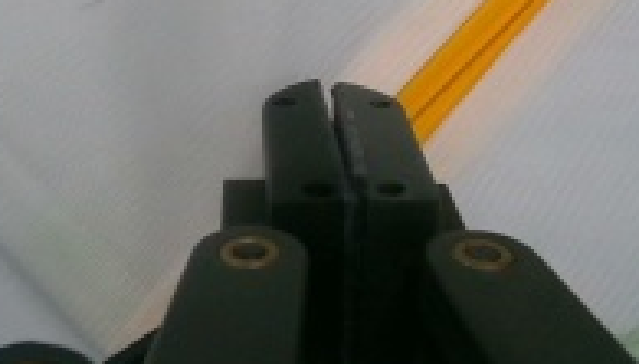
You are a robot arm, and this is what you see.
depth of the surface at <391, 260> I'd say 8.3 centimetres.
How far off is the surface at <522, 172> from whoever took this picture? Maybe 12.9 centimetres.
Is the surface at <401, 21> in excess of 30 centimetres from the lens? Yes or no? No.
What is the Euclidean distance between the surface at <342, 270> and the surface at <165, 224>? They're about 4.7 centimetres apart.
Is distance camera to the surface at <444, 34> smaller than 6.2 centimetres? Yes or no? No.
Does the surface at <165, 224> appear deeper in the image than the surface at <342, 270>? Yes or no? Yes.
